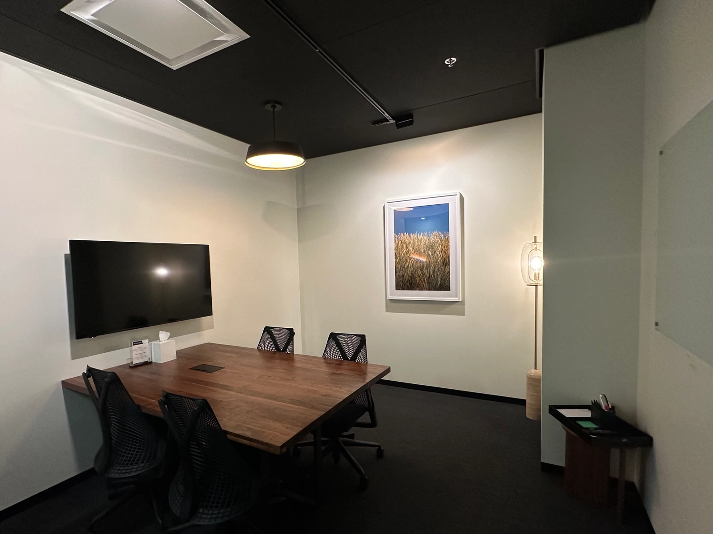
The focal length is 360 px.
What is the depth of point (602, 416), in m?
2.270
